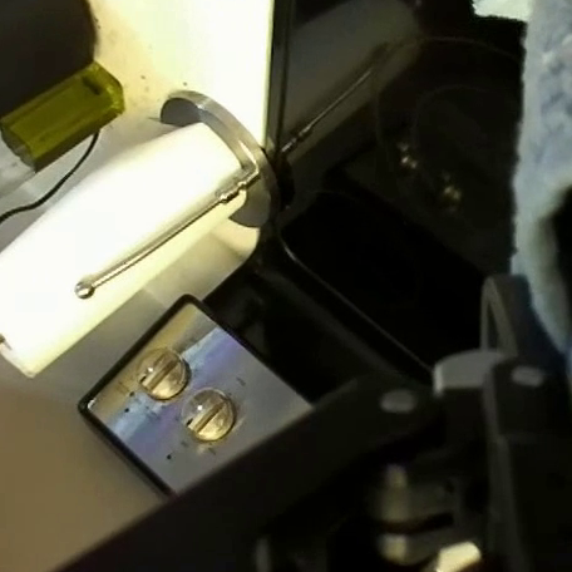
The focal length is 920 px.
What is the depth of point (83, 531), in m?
0.95
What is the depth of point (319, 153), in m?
0.86
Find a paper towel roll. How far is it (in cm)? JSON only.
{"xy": [161, 178], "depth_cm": 90.8}
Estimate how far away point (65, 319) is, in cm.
85.3
